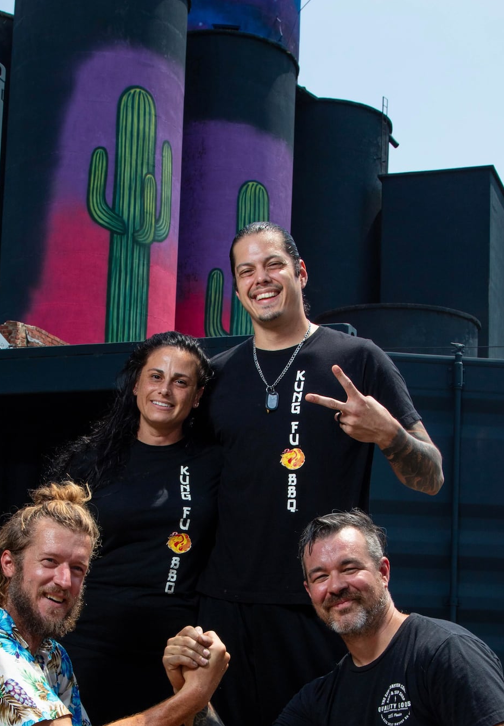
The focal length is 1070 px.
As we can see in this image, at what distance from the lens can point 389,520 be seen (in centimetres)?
643

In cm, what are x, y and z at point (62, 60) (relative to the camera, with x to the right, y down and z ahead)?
(-326, -519, 1872)

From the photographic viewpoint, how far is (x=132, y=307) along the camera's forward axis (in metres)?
19.0

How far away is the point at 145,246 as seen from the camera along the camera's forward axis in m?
19.2

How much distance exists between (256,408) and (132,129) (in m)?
16.7

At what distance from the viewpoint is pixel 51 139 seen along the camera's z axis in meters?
18.5

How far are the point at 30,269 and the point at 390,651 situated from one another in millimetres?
16569

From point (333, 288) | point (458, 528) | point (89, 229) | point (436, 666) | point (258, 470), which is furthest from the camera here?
point (333, 288)

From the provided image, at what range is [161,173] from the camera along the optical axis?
19680 millimetres

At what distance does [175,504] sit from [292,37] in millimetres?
23632

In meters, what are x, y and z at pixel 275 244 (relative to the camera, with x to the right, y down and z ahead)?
(0.07, -0.34, 3.09)

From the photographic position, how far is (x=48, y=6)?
18.9 metres

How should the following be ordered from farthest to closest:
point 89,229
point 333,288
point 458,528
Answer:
1. point 333,288
2. point 89,229
3. point 458,528

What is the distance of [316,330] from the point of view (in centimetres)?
323

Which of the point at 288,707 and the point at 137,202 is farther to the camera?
the point at 137,202

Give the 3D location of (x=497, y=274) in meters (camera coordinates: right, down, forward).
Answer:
(5.47, -1.96, 24.18)

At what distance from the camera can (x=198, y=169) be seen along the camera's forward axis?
74.3 feet

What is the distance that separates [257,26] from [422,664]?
23.3m

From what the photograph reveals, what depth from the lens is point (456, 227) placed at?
77.9ft

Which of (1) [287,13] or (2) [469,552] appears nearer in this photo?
(2) [469,552]

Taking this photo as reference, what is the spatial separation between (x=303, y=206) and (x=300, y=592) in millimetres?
23026

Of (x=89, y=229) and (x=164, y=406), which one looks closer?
(x=164, y=406)

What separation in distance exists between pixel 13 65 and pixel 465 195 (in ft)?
32.8
